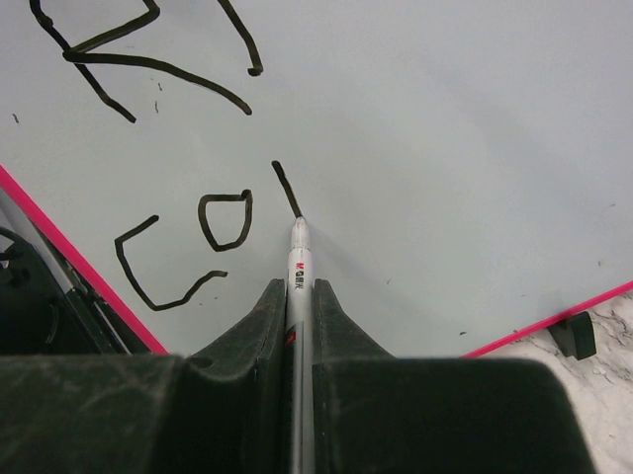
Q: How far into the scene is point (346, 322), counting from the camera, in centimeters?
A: 10.1 cm or so.
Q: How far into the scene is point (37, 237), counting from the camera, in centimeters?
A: 39.7 cm or so.
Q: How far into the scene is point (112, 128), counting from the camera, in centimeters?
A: 15.4 cm or so.
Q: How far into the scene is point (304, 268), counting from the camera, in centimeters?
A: 15.2 cm or so.
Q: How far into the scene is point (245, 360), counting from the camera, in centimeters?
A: 7.7 cm or so.
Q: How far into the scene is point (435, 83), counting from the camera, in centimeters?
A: 16.9 cm or so.
